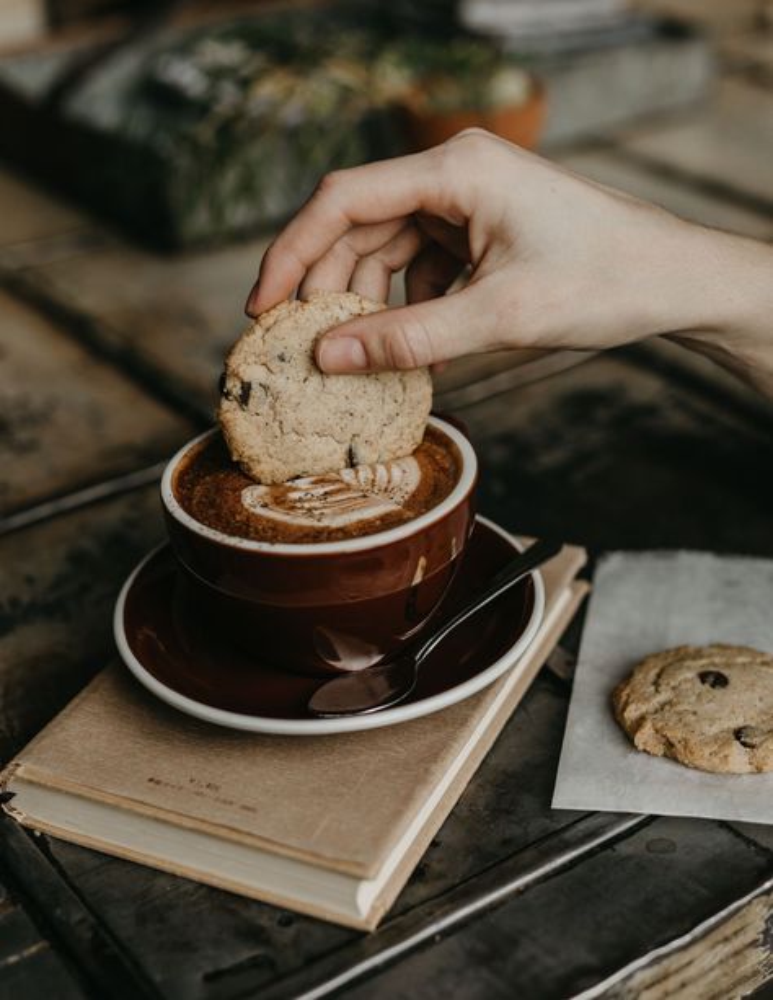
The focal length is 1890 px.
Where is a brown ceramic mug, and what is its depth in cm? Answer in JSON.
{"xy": [322, 578], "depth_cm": 64.5}
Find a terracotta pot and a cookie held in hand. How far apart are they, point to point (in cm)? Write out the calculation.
Terracotta pot: pixel (472, 118), depth ≈ 122.2 cm
Cookie held in hand: pixel (312, 400), depth ≈ 68.2 cm
Gap across the image ≈ 22.7 cm
Depth gap = 122.2 − 68.2 = 54.0 cm
Distance = √(gap across the image² + depth gap²) = √(22.7² + 54.0²) = 58.6 cm
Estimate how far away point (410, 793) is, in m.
0.632
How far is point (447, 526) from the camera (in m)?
0.667
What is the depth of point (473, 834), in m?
0.649
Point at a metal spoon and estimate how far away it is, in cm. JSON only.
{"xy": [410, 661], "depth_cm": 67.3}
